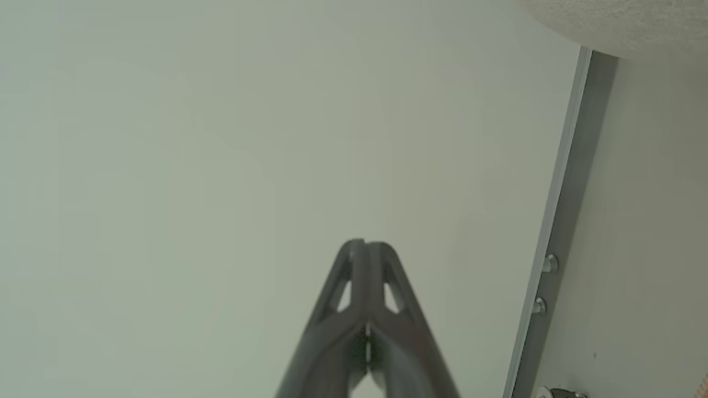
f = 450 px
Please compare point [97, 351] and point [302, 93] and say which is nearer to the camera. Format: JSON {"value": "point [302, 93]"}
From the viewpoint of this shot, is point [114, 45] under 0.38 m away? Format: JSON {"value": false}
What's the distance to point [534, 31] from the camera position, in meters? Format: JSON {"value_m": 0.652}
How far off is point [108, 319] from whoever took this picture, in meters? Format: JSON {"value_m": 0.752}
Point [15, 305] — depth, in meters? Format: JSON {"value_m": 0.720}
What is the depth value of point [283, 271], in meters? Format: JSON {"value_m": 0.757}
